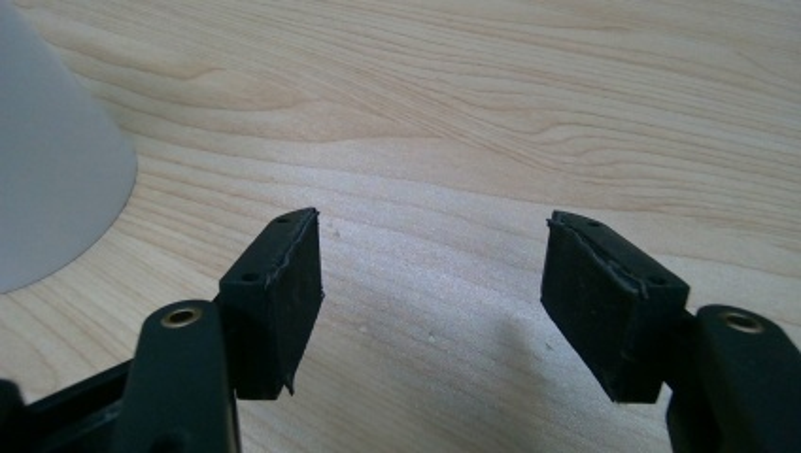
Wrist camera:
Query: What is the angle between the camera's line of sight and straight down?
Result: around 31 deg
